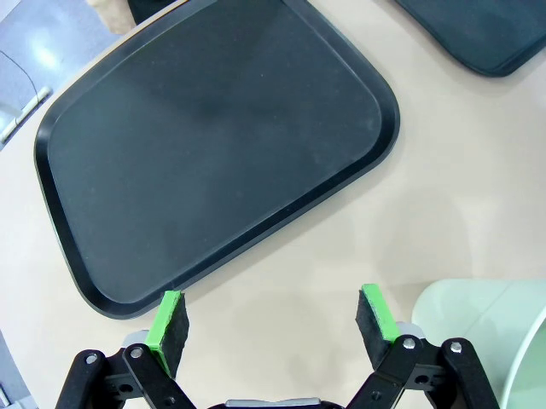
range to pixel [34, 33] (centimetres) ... 150.8
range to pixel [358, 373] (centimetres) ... 23.1
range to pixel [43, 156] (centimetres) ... 28.6
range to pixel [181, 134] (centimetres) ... 27.2
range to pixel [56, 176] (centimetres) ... 28.5
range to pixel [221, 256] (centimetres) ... 25.1
